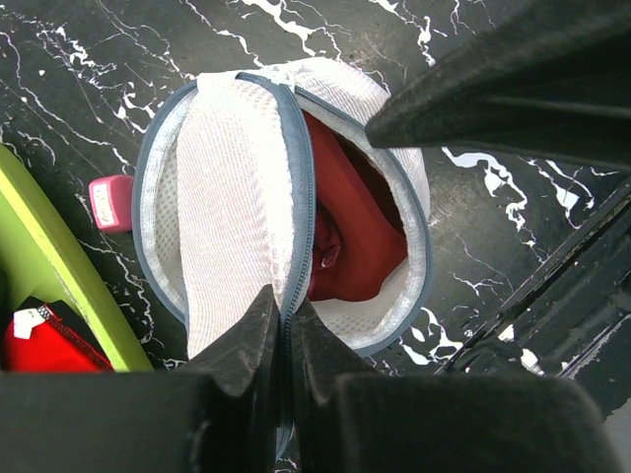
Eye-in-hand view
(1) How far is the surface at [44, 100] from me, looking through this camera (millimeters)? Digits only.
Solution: 337
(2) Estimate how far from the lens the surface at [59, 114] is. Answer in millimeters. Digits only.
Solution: 338
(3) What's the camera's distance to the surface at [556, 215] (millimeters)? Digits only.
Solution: 357
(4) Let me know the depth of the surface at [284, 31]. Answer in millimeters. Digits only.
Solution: 338
